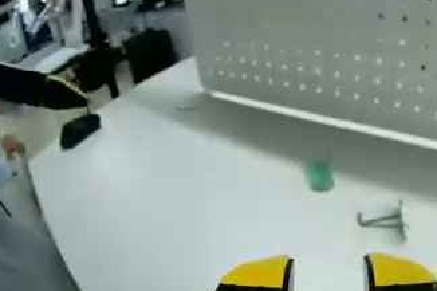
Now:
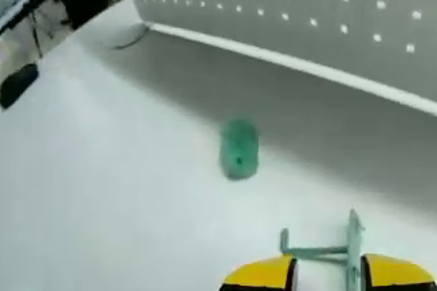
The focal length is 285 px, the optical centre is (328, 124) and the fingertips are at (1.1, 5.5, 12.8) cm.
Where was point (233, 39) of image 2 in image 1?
[282, 105]
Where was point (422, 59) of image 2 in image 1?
[420, 115]
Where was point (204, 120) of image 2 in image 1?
[282, 158]
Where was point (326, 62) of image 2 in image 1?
[353, 119]
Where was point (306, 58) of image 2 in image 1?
[340, 118]
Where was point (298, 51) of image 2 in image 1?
[333, 114]
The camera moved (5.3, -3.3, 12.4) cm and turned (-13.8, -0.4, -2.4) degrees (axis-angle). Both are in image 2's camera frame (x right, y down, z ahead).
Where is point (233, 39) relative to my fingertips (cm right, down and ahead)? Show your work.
In image 1: (282, 105)
Lens distortion: too large to triangulate
Depth by eye: about 26.2 cm
Right of the camera: about -9.4 cm
Down from the camera: about -8.4 cm
Offset = (right, down, depth) - fingertips = (-9.4, -8.4, 26.2) - (1.1, 5.5, 12.8) = (-10.5, -13.9, 13.4) cm
Between the fingers? no
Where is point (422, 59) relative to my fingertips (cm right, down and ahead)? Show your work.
In image 1: (420, 115)
Lens distortion: too large to triangulate
Depth by eye: about 18.5 cm
Right of the camera: about 6.5 cm
Down from the camera: about -4.4 cm
Offset = (right, down, depth) - fingertips = (6.5, -4.4, 18.5) - (1.1, 5.5, 12.8) = (5.4, -9.9, 5.7) cm
Between the fingers? no
